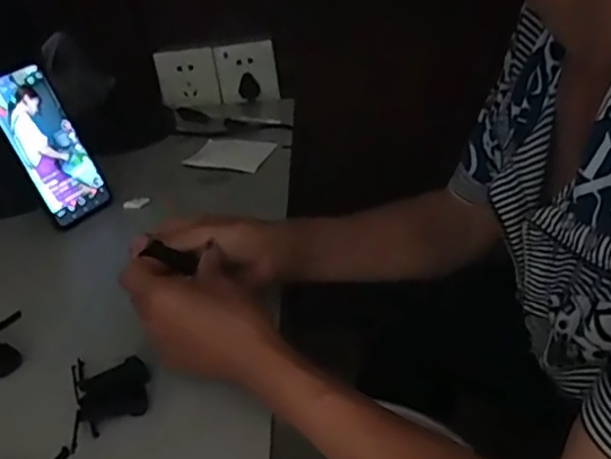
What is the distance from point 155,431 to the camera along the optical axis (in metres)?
0.467

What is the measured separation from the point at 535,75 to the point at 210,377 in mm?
311

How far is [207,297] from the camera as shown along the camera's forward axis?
467 mm

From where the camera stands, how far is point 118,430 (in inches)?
18.57

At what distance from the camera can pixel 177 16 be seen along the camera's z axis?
1.017m

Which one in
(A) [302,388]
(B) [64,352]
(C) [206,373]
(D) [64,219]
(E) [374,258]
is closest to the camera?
(A) [302,388]

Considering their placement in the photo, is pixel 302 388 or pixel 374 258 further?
pixel 374 258

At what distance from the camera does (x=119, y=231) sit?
2.462ft

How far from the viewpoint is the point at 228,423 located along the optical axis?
46.0 centimetres

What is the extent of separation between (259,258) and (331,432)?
164 millimetres

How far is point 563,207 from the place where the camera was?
403mm

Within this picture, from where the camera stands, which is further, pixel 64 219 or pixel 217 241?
pixel 64 219

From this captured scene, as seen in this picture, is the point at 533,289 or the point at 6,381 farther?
the point at 6,381

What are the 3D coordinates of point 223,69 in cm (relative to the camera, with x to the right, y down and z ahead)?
(-12.3, -23.9, 103.2)

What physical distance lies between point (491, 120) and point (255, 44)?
52.4cm

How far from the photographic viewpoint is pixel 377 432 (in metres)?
0.410

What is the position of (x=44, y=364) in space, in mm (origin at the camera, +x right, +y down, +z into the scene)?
(-202, 105, 531)

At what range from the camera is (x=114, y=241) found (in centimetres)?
74.5

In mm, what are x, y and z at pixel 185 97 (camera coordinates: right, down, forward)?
(-182, -200, 1049)

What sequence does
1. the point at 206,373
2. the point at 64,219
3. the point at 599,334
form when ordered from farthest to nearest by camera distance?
the point at 64,219
the point at 206,373
the point at 599,334

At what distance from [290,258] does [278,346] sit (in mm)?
120

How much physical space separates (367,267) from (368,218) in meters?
0.046

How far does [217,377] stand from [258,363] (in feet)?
0.174
